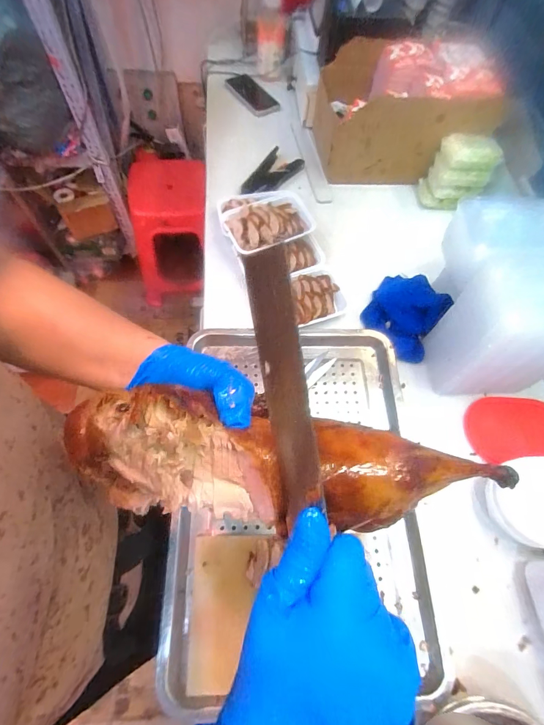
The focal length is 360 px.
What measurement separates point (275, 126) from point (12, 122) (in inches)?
29.77

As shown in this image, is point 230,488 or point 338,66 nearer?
point 230,488

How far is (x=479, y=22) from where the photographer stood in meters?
0.794

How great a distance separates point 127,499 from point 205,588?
11.31 inches

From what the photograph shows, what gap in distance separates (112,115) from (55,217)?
0.471 meters

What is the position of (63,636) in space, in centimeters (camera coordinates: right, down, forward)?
(-15.4, 20.2, 26.2)

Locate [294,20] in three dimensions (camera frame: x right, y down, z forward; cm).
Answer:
(5.8, -86.0, 89.3)

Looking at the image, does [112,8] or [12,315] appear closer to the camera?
[12,315]

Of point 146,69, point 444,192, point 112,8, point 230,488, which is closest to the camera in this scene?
point 230,488

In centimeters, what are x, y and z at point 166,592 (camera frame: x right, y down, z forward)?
(-13.0, 28.4, 43.9)

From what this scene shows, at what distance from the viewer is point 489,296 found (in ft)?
1.598

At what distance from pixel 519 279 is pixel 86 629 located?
1.949ft

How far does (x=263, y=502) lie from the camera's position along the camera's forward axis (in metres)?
0.231

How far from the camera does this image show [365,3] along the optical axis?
695 mm

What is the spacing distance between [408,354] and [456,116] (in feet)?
1.551

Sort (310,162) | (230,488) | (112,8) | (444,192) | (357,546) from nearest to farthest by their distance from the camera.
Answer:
(357,546)
(230,488)
(444,192)
(310,162)
(112,8)

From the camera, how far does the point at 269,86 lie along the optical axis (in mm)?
981

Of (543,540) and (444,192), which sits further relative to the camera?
(444,192)

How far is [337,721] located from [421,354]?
547 millimetres

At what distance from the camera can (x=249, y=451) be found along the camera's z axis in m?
0.215

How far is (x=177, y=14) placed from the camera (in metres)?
1.113

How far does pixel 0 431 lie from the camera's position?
20.5cm

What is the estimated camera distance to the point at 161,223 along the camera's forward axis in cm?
123.0
